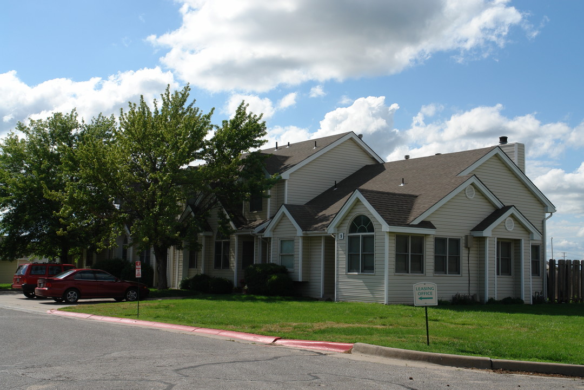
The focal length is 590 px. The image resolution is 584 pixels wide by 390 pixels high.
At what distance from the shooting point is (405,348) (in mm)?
11594

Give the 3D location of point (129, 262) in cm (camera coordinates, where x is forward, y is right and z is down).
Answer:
(3503, -967, 401)

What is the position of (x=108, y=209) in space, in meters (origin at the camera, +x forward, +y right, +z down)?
(28.16, -8.75, 0.71)

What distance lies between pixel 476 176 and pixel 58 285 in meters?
17.9

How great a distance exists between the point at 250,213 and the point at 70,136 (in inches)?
624

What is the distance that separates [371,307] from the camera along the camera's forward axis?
19.5 meters

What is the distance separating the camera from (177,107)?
29688mm

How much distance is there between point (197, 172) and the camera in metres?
27.2

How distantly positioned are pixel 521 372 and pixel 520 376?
323 millimetres

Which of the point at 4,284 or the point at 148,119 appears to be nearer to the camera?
the point at 148,119

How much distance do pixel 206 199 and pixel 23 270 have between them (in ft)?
31.0

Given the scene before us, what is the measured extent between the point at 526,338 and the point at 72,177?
30.5 m

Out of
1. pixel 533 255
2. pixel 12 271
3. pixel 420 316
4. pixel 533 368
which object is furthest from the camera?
pixel 12 271

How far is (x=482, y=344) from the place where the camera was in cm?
1196

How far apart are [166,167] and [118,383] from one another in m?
19.5

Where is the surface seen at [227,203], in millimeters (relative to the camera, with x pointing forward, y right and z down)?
(30062, -3272, 456)

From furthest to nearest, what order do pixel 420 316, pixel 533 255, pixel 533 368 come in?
1. pixel 533 255
2. pixel 420 316
3. pixel 533 368

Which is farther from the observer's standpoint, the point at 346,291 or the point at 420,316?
the point at 346,291

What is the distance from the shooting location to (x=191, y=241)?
28.6 metres

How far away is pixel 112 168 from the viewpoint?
26.9 meters

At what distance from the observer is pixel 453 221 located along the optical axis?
2348 centimetres

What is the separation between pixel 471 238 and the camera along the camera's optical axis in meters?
23.8
